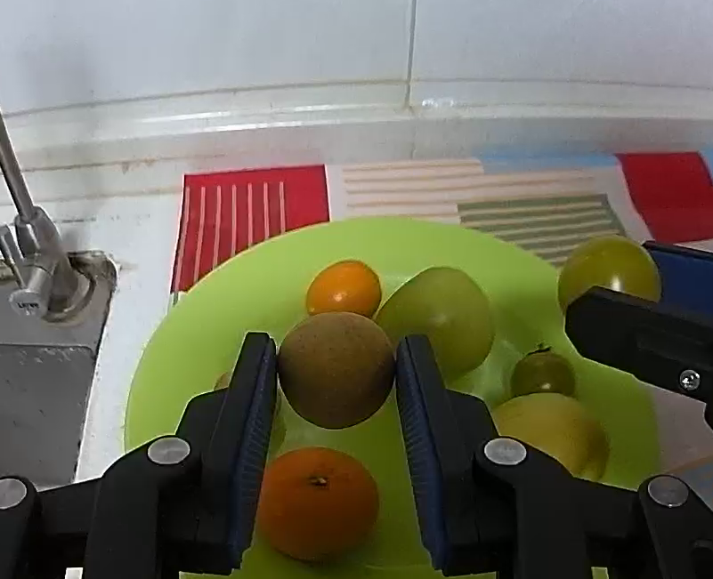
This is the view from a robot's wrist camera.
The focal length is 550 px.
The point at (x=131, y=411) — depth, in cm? 20.5
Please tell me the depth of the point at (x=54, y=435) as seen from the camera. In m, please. 0.238
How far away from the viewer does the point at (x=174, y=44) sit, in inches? 11.2
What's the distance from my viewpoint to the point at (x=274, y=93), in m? 0.318
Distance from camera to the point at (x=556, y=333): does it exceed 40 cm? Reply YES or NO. NO.
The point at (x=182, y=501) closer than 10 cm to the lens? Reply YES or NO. YES.
